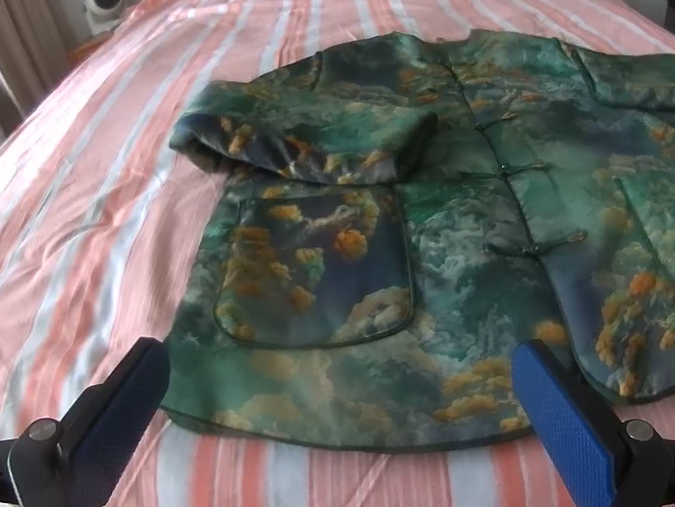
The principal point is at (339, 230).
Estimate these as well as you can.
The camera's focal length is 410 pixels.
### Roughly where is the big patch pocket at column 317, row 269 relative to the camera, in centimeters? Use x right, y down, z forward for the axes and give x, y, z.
(-1.5, 3.1, 30.5)

